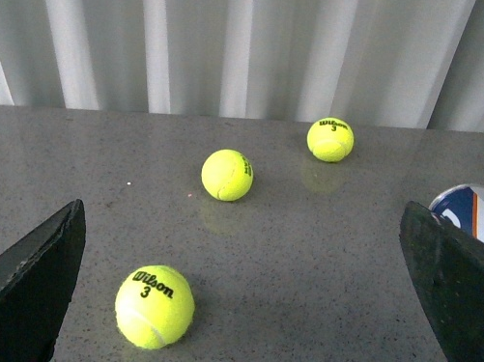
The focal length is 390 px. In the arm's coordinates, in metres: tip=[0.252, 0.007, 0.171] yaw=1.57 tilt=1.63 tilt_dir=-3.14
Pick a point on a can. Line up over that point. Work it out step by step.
Can: at (473, 209)
Where the gripper would land: below the picture
Gap right in the picture ~ 0.241 m
Gap up in the picture ~ 0.199 m
Picture right, in the arm's axes = (cos(yaw), sin(yaw)) = (cos(1.57), sin(1.57)) = (0.001, 1.000)
Picture up, in the arm's axes = (-sin(yaw), cos(yaw)) = (-1.000, 0.001)
Move = gap right * picture right + gap up * picture up = 0.241 * (0.001, 1.000) + 0.199 * (-1.000, 0.001) = (-0.199, 0.241) m
Goal = tip + move = (0.252, 0.007) + (-0.199, 0.241) = (0.053, 0.248) m
Distance to move = sqrt((-0.199)**2 + 0.241**2) = 0.313 m
Lined up before moving (within 0.02 m)? 0.313 >= 0.02, so no
